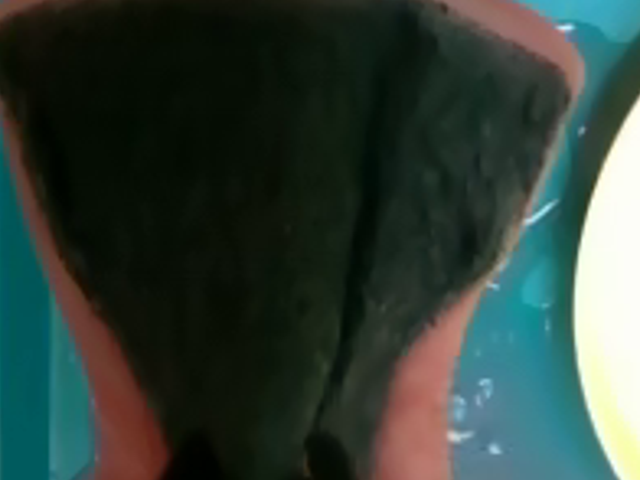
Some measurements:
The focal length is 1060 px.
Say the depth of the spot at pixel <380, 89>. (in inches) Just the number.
3.6
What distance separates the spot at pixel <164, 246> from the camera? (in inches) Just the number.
3.6
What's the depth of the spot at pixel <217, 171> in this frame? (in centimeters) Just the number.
9.0
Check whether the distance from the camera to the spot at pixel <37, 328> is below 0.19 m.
no
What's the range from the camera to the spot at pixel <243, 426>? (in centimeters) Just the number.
9.0
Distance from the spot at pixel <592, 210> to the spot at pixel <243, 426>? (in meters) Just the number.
0.195
